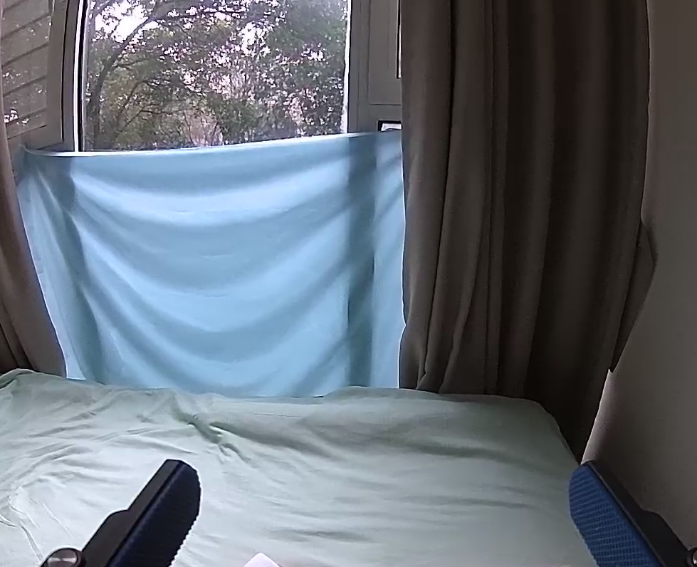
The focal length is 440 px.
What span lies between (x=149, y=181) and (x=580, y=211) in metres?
1.114

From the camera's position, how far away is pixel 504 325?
101.0 centimetres

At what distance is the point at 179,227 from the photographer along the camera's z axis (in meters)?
1.164

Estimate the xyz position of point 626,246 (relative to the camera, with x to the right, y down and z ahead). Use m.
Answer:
(0.604, -0.101, 0.820)

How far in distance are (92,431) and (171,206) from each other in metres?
0.631

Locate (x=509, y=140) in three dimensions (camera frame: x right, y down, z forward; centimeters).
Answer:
(33.4, -31.3, 85.4)

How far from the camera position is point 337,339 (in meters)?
1.238

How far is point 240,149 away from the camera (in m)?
1.093

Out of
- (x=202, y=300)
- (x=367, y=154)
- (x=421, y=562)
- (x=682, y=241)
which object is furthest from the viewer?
(x=202, y=300)

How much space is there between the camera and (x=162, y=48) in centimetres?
104.4

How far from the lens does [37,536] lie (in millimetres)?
575

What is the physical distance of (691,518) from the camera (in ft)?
1.734

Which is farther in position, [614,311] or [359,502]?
[614,311]

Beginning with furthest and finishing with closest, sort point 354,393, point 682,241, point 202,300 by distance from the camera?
point 202,300 > point 354,393 > point 682,241

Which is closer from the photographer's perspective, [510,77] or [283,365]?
[510,77]

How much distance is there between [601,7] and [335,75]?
0.675 meters

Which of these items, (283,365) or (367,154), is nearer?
(367,154)

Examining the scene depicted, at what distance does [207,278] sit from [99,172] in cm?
48.0

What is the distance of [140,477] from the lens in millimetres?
763

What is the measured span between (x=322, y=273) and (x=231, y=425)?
0.473 m

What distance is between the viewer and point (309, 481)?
2.538 ft

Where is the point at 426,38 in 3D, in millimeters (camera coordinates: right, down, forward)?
(142, -493, 762)

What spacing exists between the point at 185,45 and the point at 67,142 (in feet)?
1.541
